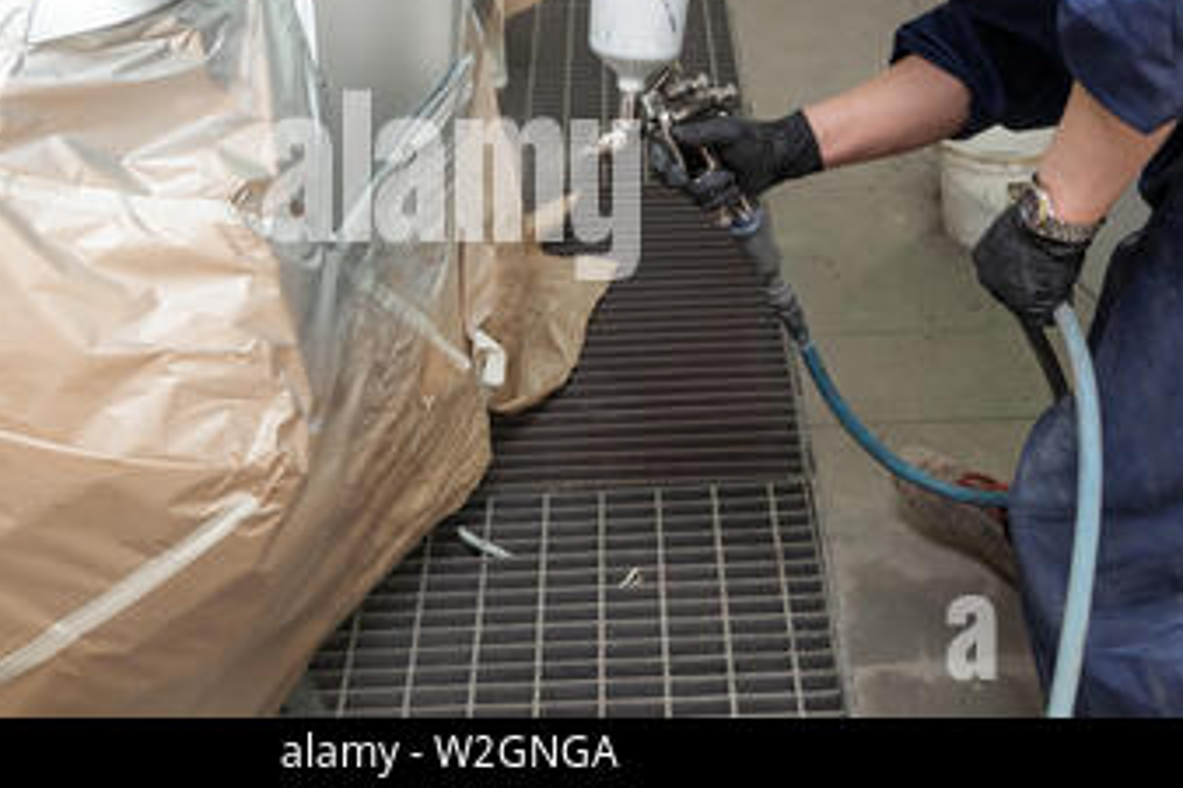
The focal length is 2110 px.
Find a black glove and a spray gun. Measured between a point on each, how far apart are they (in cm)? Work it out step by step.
Black glove: at (740, 159), depth ≈ 200.5 cm
Spray gun: at (659, 78), depth ≈ 204.4 cm
Difference in the image plane ≈ 10.8 cm
Depth difference = 204.4 - 200.5 = 3.9 cm
Distance = √(difference in the image plane² + depth difference²) = √(10.8² + 3.9²) = 11.5 cm
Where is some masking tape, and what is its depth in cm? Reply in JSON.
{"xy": [99, 607], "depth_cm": 161.5}
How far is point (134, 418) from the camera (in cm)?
159.2
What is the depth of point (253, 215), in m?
1.646
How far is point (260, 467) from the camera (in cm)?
162.6
